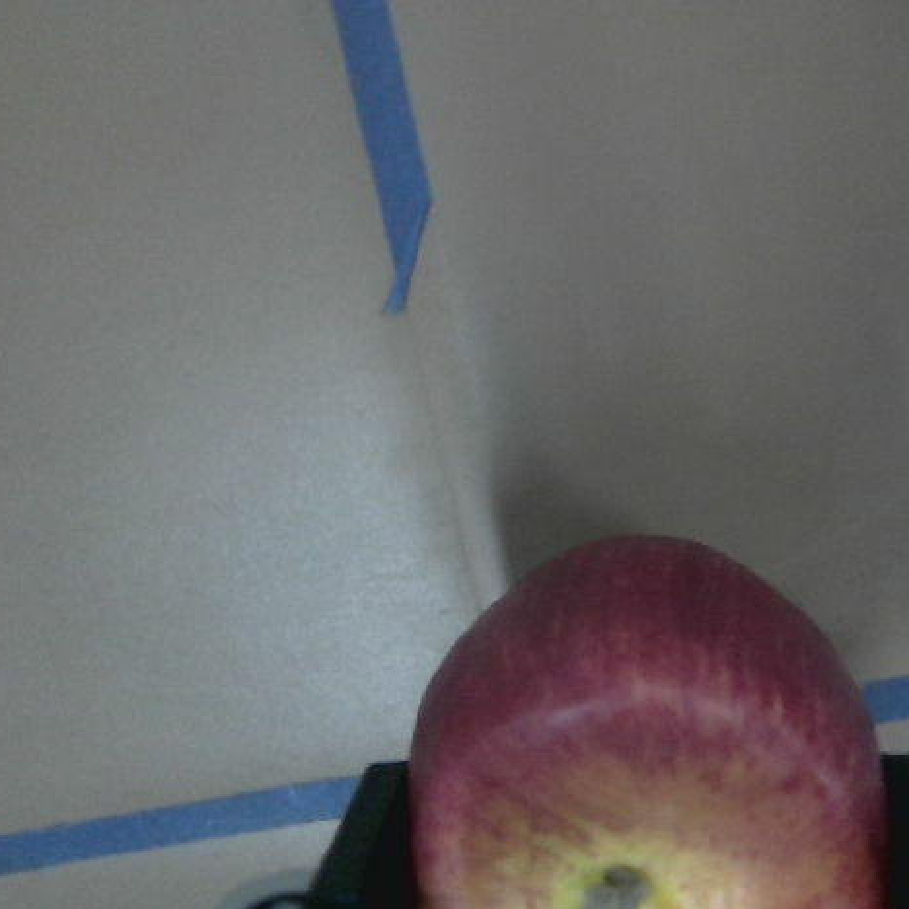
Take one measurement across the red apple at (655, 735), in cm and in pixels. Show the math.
Real size ~ 6.7 cm
Endpoints: (415, 735), (872, 735)
Size in pixels = 872 - 415 = 457 px
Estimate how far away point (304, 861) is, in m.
0.205
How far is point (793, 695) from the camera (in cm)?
12.4
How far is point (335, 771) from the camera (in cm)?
19.9
